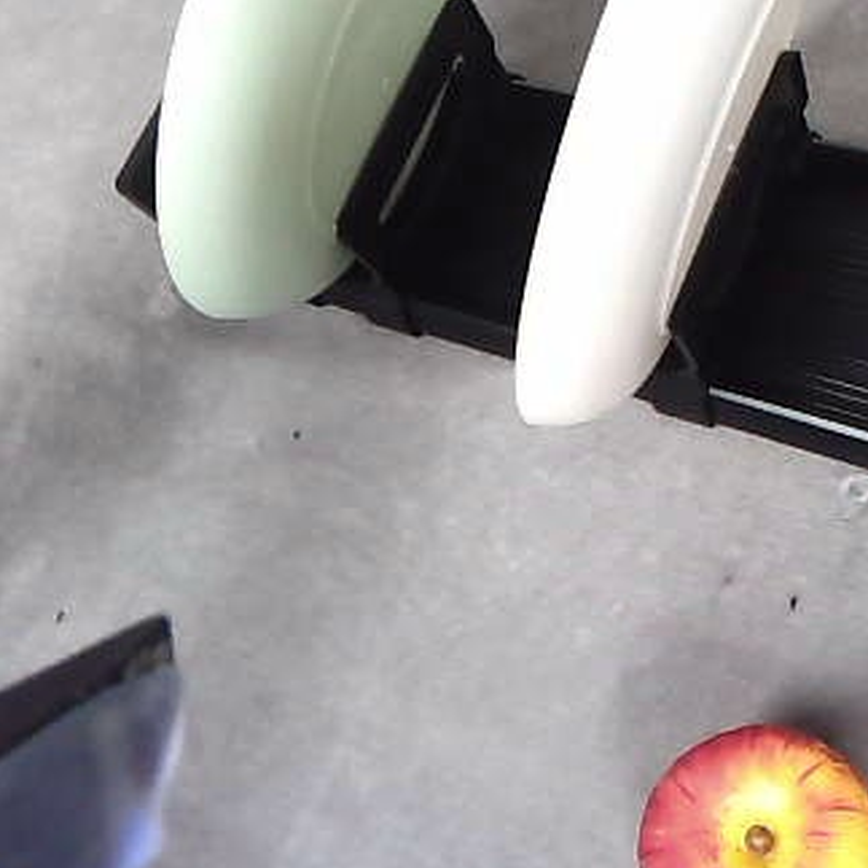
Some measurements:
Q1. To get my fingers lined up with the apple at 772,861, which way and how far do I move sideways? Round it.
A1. 4 cm to the right

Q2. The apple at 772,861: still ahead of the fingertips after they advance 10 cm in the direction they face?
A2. yes

